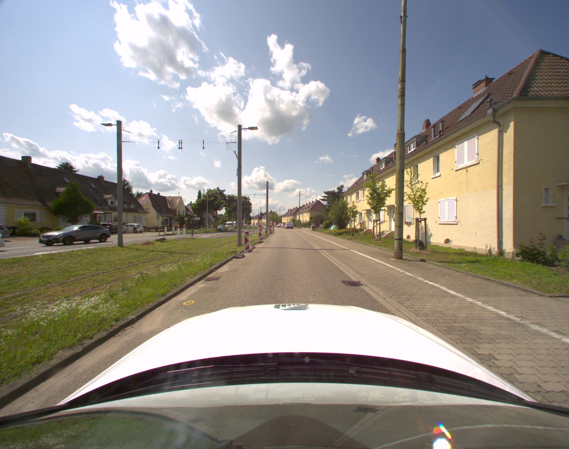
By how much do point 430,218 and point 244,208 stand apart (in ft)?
225

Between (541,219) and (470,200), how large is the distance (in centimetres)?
257

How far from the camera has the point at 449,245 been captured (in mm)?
12259

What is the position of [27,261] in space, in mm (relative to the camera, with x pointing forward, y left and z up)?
(9128, 11180, -1607)

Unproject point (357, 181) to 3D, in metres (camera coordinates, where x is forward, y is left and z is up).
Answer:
(34.63, -11.16, 6.70)

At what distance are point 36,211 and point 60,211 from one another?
7.35 ft

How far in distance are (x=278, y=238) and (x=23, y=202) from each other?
2982cm

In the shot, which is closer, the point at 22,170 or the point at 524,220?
the point at 524,220

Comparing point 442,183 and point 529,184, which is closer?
point 529,184

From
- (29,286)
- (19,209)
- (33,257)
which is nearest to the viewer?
(29,286)

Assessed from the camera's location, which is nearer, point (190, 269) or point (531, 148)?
point (190, 269)

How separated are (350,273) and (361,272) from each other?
31 cm

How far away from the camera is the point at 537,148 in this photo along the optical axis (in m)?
8.76

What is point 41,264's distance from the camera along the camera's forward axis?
8.80m

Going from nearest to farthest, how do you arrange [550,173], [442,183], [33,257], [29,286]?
[29,286] < [550,173] < [33,257] < [442,183]

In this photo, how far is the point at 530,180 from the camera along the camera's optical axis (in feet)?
28.7

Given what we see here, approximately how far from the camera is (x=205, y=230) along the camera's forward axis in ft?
134

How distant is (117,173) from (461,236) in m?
21.7

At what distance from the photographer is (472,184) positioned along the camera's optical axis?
1067 centimetres

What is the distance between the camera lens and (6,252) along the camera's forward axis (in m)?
12.1

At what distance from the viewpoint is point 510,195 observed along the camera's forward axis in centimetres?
890

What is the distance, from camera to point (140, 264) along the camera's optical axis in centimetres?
897

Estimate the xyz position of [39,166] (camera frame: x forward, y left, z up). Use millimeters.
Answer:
(29989, 35084, 7826)
